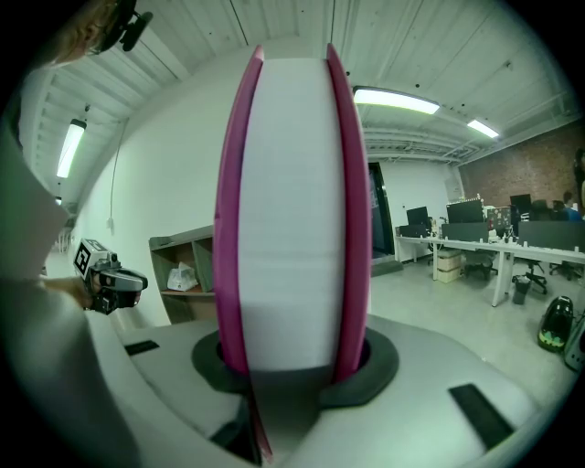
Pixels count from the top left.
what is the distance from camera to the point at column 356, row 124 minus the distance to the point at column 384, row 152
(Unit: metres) about -2.50 m
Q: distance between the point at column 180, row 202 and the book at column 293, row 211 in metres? about 0.81 m
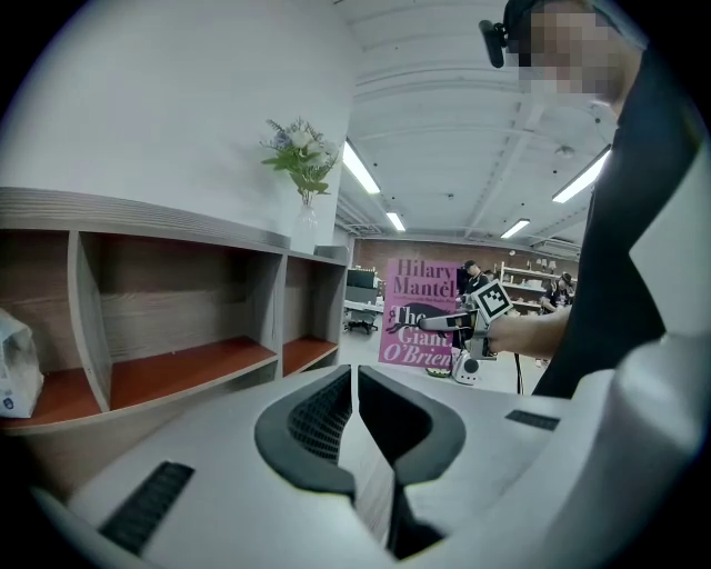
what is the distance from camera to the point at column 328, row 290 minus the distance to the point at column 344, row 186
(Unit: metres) about -2.25 m
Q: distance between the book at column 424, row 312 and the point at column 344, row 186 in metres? about 3.11 m
